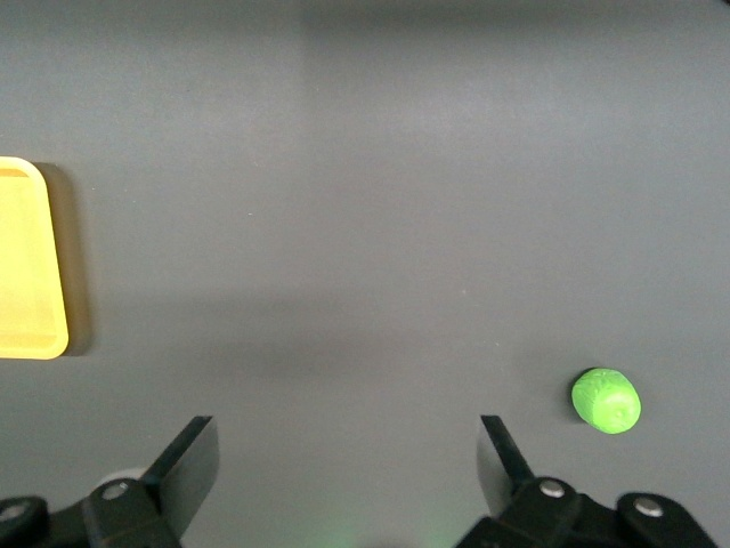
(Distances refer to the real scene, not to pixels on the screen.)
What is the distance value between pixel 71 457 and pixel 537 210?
753 millimetres

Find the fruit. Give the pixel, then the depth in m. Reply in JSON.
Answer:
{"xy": [606, 400], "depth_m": 0.535}

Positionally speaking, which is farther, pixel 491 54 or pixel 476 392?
pixel 476 392

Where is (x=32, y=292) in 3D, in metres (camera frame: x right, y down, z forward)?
(-0.459, 0.023, 0.598)

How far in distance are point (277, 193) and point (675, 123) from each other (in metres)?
0.486

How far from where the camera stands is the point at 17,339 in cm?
61.0

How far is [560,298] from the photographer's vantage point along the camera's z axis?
22.50 inches

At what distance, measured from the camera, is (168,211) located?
56.6cm

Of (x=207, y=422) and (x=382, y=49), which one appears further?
(x=382, y=49)

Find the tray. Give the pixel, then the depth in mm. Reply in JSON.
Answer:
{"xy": [51, 331], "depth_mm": 609}

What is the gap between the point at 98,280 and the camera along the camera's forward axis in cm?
59.1

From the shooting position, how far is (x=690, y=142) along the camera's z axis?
52.3 cm

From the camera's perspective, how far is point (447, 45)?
510 millimetres

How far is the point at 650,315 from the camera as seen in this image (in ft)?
1.875

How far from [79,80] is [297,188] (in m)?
0.295

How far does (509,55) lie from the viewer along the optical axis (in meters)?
0.510

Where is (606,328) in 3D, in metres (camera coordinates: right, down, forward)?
(0.314, 0.069, 0.578)

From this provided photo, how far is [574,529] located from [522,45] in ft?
1.771

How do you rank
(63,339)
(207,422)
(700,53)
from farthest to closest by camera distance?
(63,339), (700,53), (207,422)
